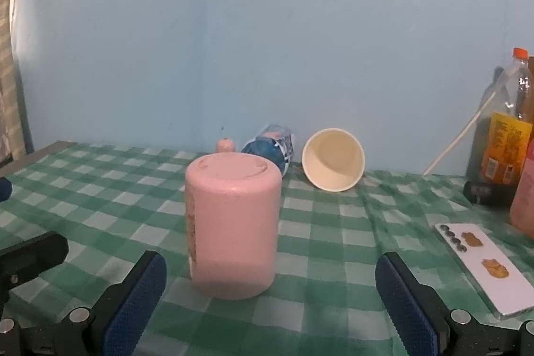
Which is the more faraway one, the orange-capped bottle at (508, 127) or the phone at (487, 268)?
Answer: The orange-capped bottle, it's more distant.
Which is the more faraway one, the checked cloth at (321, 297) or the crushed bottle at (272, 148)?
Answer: The crushed bottle, it's more distant.
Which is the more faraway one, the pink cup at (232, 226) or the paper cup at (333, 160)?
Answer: The paper cup, it's more distant.
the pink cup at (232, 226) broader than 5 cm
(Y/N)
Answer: Y
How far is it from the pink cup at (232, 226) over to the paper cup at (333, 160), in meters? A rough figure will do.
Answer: They're about 0.29 m apart.
